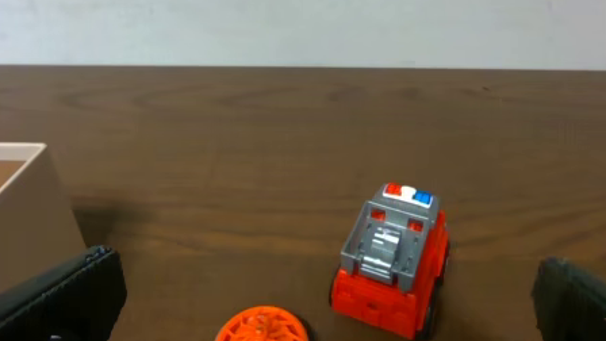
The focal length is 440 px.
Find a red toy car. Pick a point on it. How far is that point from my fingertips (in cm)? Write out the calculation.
Where the fingertips would meet: pixel (323, 287), depth ≈ 9.5 cm
Red toy car: pixel (387, 282), depth ≈ 22.9 cm
Forward = object depth - fingertip depth = 22.9 - 9.5 = 13.4 cm
Right of the fingertips ≈ 3.3 cm
Down from the fingertips ≈ 4.6 cm
Total distance = √(forward² + right² + down²) = √(13.4² + 3.3² + 4.6²) = 14.5 cm
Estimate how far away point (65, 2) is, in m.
0.574
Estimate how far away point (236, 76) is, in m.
0.584
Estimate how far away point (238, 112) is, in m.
0.501
